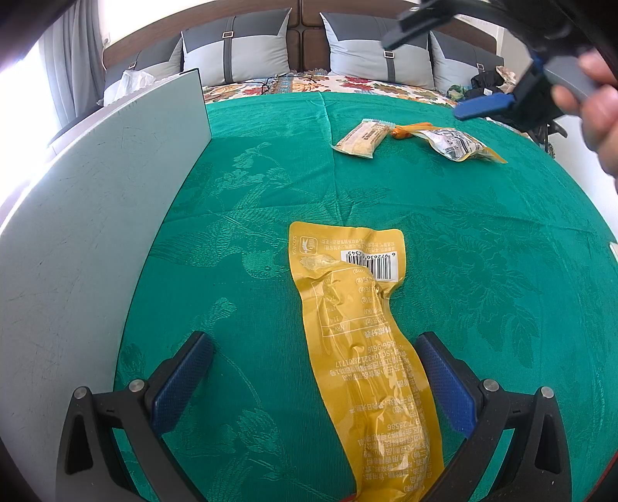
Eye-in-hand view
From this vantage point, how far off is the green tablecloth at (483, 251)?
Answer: 14.6 centimetres
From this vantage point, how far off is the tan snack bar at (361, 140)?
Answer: 21.1 centimetres
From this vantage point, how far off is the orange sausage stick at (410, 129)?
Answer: 23.4 centimetres
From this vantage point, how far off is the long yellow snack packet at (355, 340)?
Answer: 9.8 centimetres
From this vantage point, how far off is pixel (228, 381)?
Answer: 9.9 centimetres
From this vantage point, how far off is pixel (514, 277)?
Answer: 13.1 centimetres
